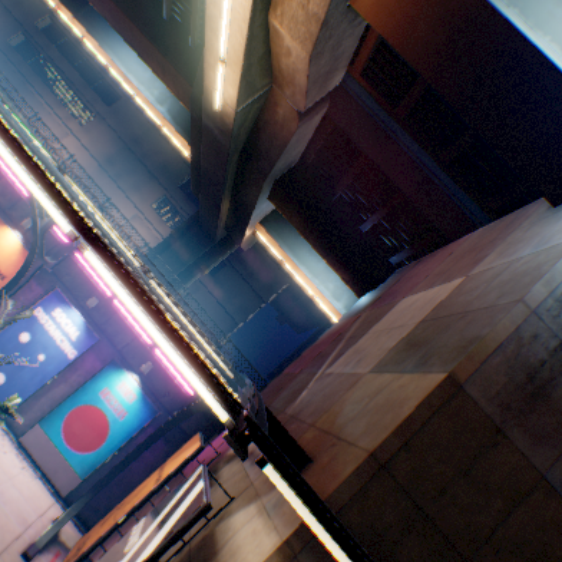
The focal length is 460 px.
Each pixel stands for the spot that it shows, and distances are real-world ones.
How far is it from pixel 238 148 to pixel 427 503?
13626mm

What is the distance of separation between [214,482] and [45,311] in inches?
398

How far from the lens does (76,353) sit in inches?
647

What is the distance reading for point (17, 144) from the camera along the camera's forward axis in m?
4.29

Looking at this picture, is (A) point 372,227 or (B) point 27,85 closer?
(A) point 372,227

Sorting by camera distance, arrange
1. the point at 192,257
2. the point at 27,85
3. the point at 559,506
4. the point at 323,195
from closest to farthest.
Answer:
1. the point at 559,506
2. the point at 323,195
3. the point at 192,257
4. the point at 27,85

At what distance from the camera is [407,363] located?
7.94m

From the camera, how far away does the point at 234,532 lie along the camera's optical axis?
6950mm

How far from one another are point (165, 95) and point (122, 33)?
4241 millimetres

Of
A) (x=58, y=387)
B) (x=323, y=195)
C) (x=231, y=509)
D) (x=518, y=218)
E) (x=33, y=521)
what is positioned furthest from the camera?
(x=323, y=195)

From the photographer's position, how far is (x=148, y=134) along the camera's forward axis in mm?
40388

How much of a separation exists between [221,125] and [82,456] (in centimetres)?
1264

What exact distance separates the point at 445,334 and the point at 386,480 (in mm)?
2802

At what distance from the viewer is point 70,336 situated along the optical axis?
1651cm

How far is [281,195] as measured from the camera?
1925 cm

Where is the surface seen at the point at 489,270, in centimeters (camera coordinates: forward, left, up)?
(919, -386, 21)

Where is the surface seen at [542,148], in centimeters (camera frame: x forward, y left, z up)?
(899, -471, 244)

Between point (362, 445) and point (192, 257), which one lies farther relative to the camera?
point (192, 257)

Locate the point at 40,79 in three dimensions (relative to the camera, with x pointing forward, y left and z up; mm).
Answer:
(39477, 22131, 18524)

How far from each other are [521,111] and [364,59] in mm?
5334

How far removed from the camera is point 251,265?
39.8 m

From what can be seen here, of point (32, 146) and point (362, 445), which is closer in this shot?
point (362, 445)

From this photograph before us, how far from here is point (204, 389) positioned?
420 centimetres
